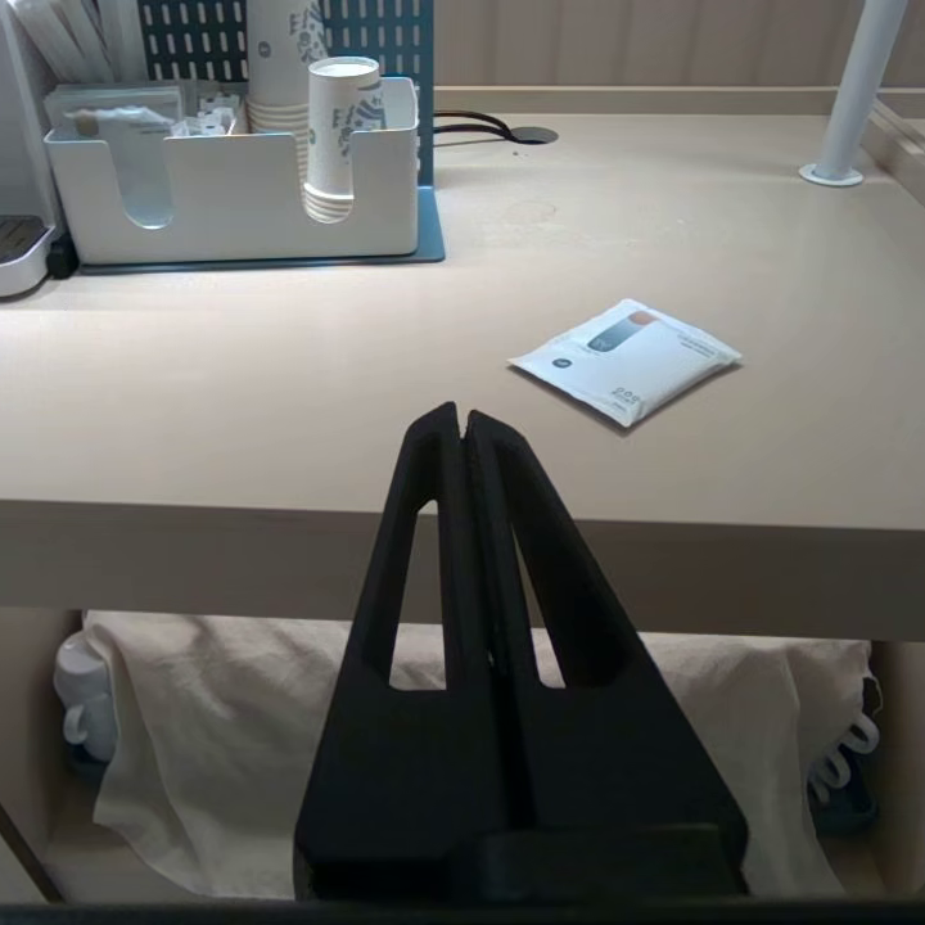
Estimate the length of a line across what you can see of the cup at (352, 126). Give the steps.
Physical size: about 5.6 cm
Edge pixels: (309, 125), (383, 127)
Size in the image = sqrt((383 - 309)^2 + (127 - 125)^2) = 74 px
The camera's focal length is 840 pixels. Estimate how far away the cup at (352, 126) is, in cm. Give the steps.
Distance = focal length * physical size / size in the image = 840 * 5.6 / 74 = 63.6 cm
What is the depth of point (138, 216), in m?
0.647
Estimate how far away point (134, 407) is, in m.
0.526
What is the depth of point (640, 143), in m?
0.874
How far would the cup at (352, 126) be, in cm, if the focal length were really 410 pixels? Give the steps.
Distance = focal length * physical size / size in the image = 410 * 5.6 / 74 = 31.0 cm
